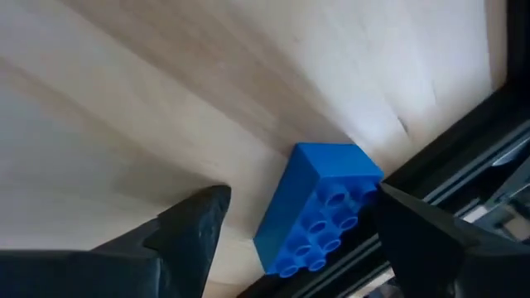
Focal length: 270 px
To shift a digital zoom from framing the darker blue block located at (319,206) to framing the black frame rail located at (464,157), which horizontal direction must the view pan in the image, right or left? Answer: right
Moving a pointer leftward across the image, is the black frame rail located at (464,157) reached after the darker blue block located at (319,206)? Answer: no
